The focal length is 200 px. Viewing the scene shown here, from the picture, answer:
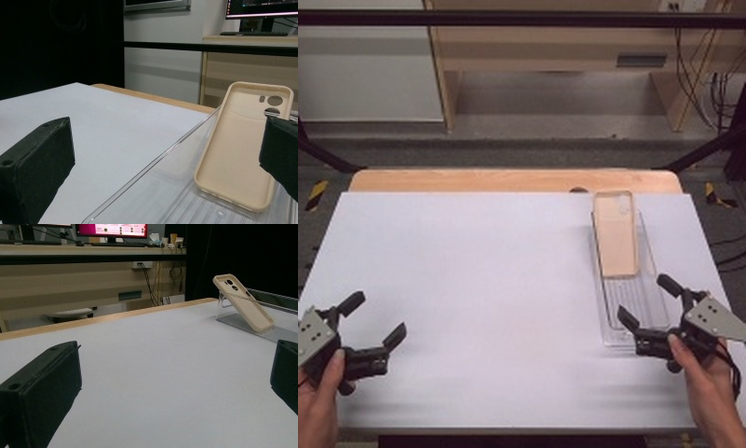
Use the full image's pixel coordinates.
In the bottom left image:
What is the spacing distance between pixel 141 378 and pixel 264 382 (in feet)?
0.569

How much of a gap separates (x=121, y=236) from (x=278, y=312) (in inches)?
64.37

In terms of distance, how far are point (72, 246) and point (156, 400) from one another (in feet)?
4.612

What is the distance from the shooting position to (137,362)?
0.322 meters

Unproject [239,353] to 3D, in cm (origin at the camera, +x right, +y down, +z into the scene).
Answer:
(15.8, 3.2, 35.2)

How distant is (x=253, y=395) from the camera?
0.255 m

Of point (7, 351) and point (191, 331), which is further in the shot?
point (191, 331)

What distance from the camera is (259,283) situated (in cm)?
111.3

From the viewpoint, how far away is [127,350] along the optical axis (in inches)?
14.03

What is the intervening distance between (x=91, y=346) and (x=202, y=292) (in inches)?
52.88

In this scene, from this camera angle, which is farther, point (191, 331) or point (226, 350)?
point (191, 331)

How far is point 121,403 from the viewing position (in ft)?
0.786

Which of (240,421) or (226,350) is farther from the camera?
(226,350)

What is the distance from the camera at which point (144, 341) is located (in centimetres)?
38.8

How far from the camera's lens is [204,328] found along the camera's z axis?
45.9 cm

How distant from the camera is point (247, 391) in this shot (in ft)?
0.858

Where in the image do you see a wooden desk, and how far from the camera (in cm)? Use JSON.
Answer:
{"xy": [77, 280], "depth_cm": 140.8}

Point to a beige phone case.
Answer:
(244, 301)

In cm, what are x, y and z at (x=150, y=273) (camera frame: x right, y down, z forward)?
(1.2, -51.6, 168.4)
